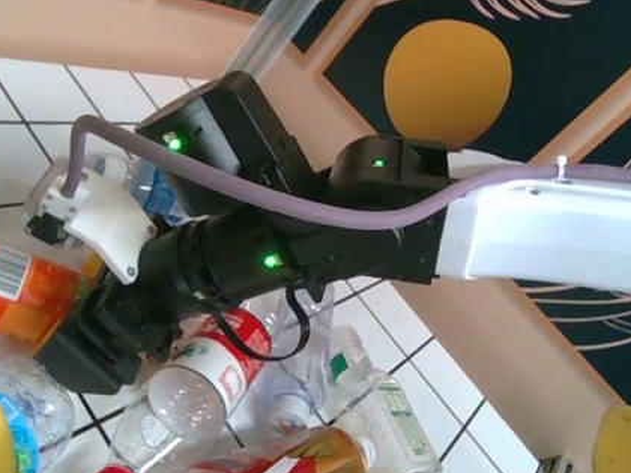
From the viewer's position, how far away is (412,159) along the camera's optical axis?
1.026 ft

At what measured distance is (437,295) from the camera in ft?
2.831

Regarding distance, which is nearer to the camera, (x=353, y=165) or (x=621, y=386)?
(x=353, y=165)

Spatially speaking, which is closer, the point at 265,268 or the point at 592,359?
the point at 265,268

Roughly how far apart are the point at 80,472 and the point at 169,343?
0.102m

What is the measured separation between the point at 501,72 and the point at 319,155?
0.294 metres

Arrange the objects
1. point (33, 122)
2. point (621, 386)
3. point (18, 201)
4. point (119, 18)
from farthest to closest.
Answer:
point (621, 386) > point (119, 18) > point (33, 122) > point (18, 201)

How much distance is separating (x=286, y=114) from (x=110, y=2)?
1.128ft

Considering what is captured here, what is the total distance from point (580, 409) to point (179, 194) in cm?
67.5

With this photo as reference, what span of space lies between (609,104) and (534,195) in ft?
1.679

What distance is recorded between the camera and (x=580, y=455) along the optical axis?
0.801 metres

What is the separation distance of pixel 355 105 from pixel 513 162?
59.1 centimetres

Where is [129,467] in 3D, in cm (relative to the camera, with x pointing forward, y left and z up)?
(39.6, 12.4, -15.5)

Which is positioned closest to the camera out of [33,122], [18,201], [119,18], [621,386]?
[18,201]

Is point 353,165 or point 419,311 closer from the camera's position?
point 353,165

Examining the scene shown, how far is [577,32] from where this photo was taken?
721 millimetres

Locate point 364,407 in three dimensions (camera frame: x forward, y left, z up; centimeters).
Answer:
(54.4, -4.4, -15.5)

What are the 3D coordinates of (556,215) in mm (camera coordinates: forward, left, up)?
(294, -118, 10)

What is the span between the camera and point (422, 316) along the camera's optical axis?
877 mm

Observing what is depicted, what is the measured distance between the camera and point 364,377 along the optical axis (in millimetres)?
564

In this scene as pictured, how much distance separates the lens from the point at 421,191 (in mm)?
290

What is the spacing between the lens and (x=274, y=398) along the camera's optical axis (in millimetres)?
505

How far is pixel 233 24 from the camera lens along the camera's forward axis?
0.856m
